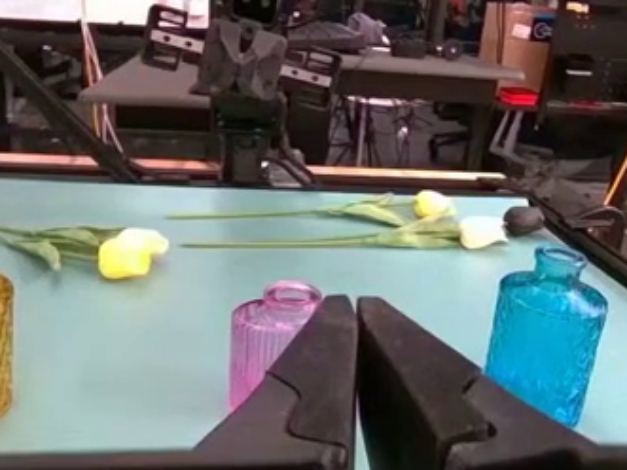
Input: Tell me the distance from the viewpoint to the spot at pixel (277, 152). Answer in millimetres. Tell me briefly.
Output: 828 mm or so.
Input: How far from the spot at pixel (394, 262) is the spot at pixel (129, 107) in millimetres? Answer in a sentence.
Output: That's roughly 646 mm.
Input: Measure the spot at pixel (525, 215) to the spot at pixel (27, 423), straight line. Answer in millimetres. Tell me briefly.
Output: Estimated: 541 mm.
